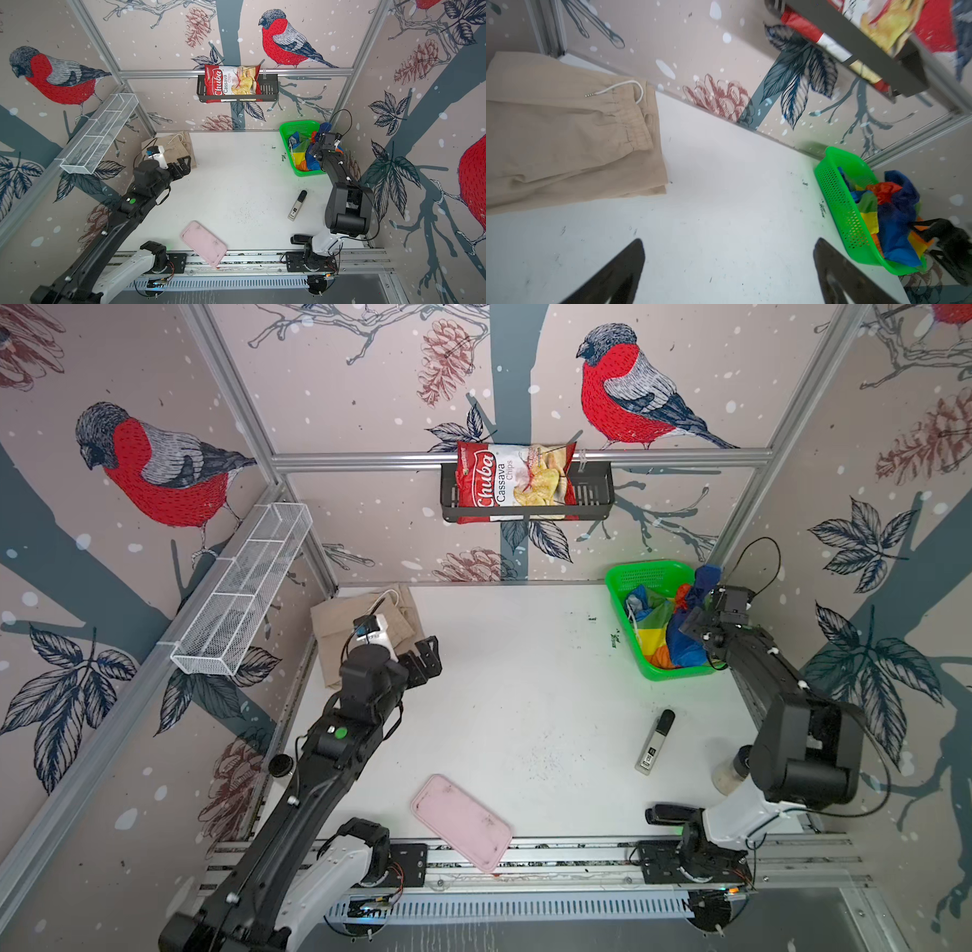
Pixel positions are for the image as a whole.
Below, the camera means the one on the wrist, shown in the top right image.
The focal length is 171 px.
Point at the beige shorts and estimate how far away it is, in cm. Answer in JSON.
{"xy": [565, 137], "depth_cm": 28.6}
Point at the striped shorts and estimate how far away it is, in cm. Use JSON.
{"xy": [891, 210], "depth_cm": 50.0}
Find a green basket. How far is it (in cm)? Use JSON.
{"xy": [835, 189], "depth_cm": 56.2}
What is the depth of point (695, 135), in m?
0.485
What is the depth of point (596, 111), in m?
0.330
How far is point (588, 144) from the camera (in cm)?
29.9
